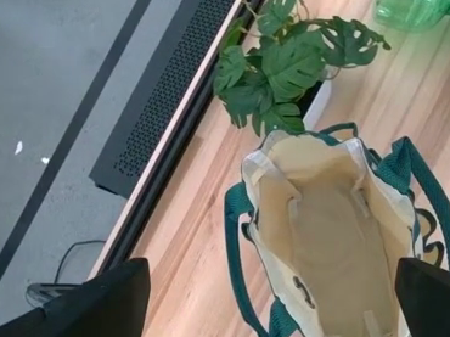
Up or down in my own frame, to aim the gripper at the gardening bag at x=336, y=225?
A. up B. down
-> B
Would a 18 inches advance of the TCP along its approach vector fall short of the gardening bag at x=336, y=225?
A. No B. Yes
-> A
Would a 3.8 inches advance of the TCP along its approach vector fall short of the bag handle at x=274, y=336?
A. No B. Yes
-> B
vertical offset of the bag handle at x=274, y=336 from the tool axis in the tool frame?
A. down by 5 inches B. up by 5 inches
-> A
